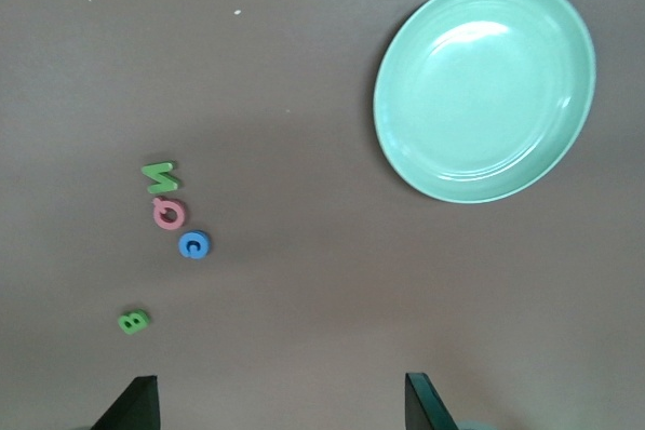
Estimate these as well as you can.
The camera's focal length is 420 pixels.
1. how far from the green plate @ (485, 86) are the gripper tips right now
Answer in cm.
Roughly 34.9 cm.
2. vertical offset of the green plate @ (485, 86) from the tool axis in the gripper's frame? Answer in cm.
16.7 cm up.
